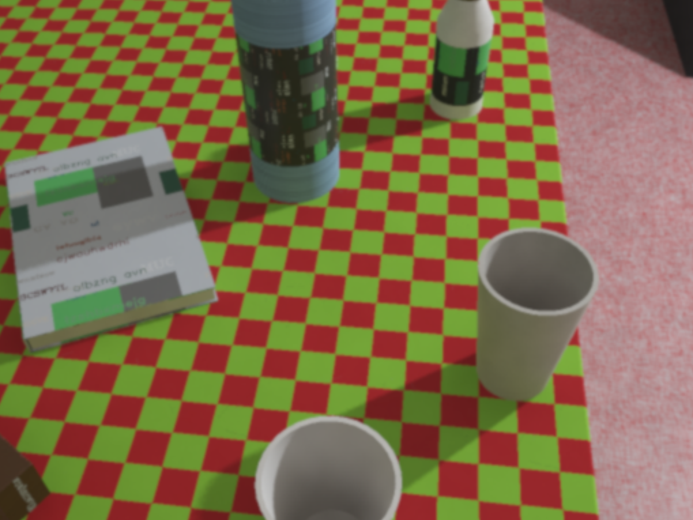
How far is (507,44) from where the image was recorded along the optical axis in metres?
0.83

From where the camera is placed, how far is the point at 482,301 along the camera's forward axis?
48.2cm

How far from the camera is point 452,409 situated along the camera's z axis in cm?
53.2

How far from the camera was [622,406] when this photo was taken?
4.394ft

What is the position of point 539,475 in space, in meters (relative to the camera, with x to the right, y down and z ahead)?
(0.121, 0.135, 0.499)

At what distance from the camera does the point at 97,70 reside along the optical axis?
0.81 m

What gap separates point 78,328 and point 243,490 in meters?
0.18

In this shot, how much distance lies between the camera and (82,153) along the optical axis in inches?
27.31

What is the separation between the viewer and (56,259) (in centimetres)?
60.6

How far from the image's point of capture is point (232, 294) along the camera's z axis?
60.2 cm

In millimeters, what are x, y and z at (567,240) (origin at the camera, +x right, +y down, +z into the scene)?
(136, -12, 492)

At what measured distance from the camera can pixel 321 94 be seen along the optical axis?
60.3 cm

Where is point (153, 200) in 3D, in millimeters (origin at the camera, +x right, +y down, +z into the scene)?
(-161, -49, 650)
